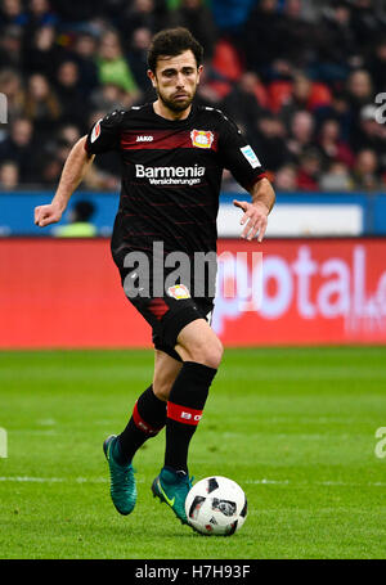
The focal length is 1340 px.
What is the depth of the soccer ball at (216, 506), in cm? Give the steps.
Edges: (185, 506), (247, 506)
Physical span ≈ 28.3 cm
Span in the image = 247 − 185 = 62 px
Depth = focal length × physical span / span in the image = 1340 × 28.3 / 62 = 611.6 cm
